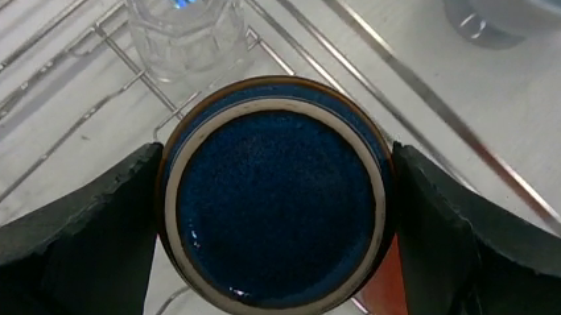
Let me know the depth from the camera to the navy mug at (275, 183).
12.4 cm or so.
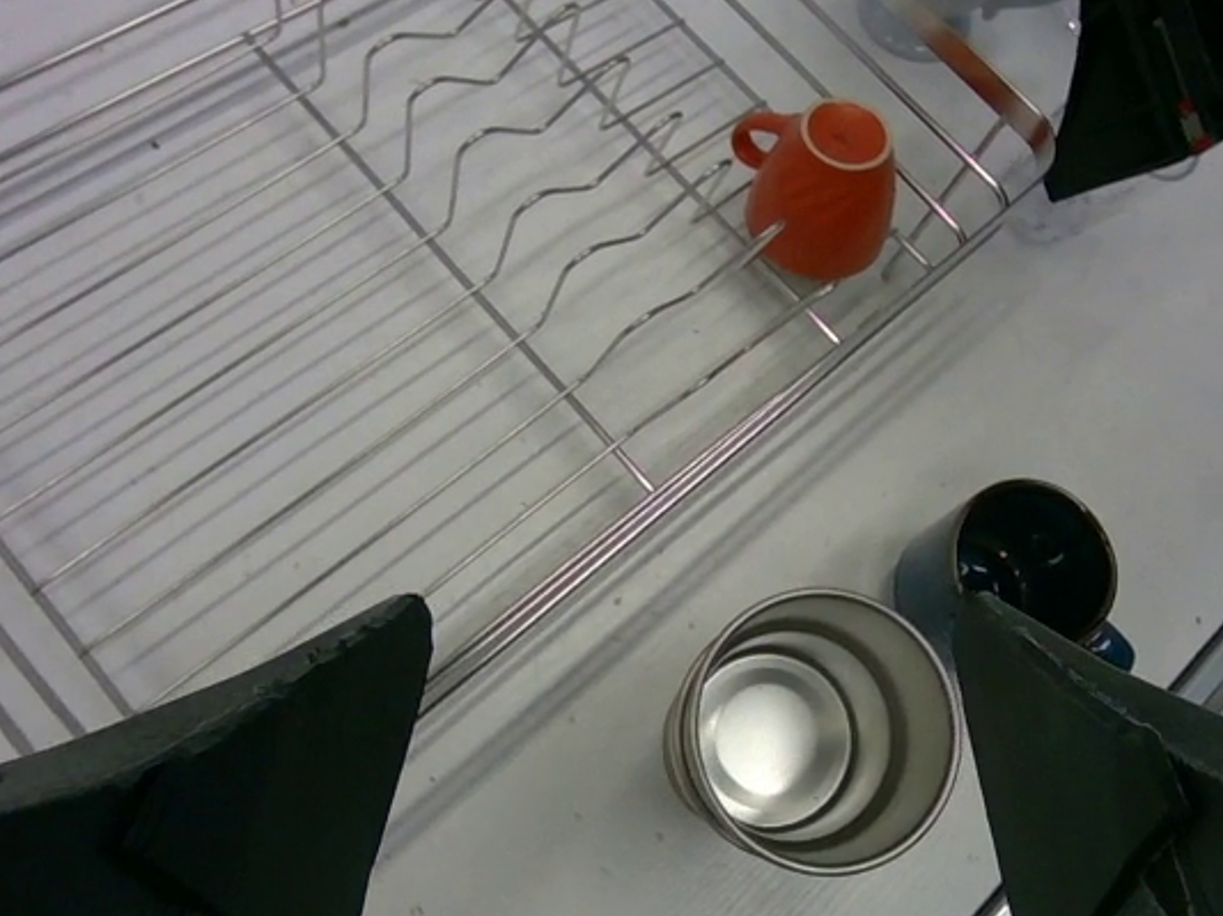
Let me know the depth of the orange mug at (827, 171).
35.2 cm or so.
